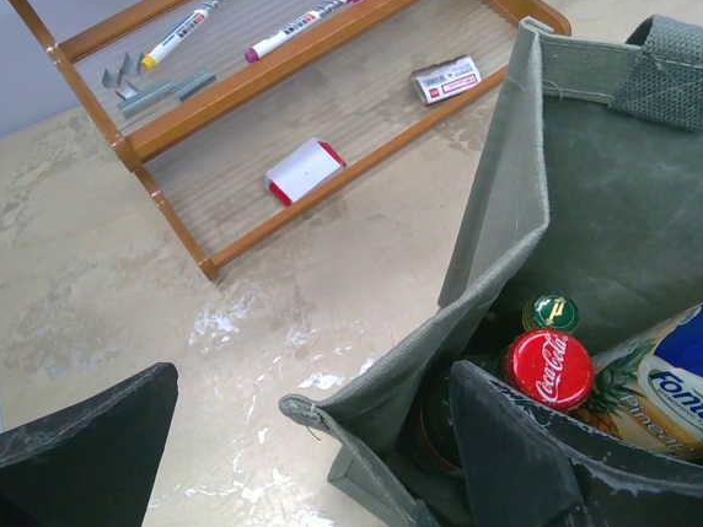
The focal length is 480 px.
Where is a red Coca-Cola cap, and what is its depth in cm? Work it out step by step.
Pixel: (549, 369)
Endpoints: (509, 350), (591, 383)
Size in pixels = sqrt((591 - 509)^2 + (383 - 350)^2) = 88 px
Real size: about 2.7 cm
Depth = focal length * real size / size in pixels = 480 * 2.7 / 88 = 14.7 cm
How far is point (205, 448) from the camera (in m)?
0.424
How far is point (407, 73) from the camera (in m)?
0.571
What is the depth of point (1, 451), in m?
0.078
